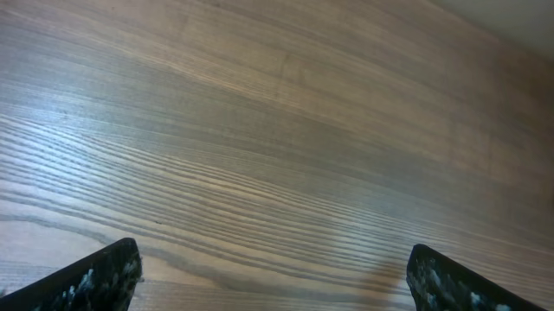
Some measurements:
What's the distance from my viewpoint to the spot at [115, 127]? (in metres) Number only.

0.356

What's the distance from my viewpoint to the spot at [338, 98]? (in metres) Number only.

0.484

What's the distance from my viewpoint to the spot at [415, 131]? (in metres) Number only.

0.527

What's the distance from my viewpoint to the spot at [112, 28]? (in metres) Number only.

0.383

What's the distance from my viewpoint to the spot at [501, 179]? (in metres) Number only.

0.578

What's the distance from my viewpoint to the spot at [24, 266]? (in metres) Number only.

0.296

